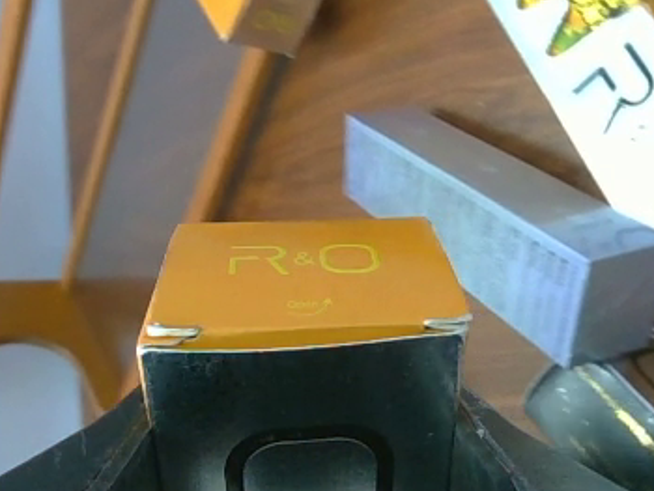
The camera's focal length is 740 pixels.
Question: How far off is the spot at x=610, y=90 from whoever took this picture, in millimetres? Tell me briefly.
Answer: Looking through the camera, the spot at x=610, y=90 is about 269mm away.

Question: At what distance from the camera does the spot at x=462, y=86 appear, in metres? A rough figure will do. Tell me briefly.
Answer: The spot at x=462, y=86 sits 0.37m from the camera.

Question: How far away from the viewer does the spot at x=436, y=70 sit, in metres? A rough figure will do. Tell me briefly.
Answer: From where the picture was taken, the spot at x=436, y=70 is about 0.38m away.

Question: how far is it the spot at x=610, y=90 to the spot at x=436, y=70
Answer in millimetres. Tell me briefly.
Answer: Straight-line distance, the spot at x=610, y=90 to the spot at x=436, y=70: 129mm.

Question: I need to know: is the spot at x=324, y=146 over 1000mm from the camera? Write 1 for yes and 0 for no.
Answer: 0

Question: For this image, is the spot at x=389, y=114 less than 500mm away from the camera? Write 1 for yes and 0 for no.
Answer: 1

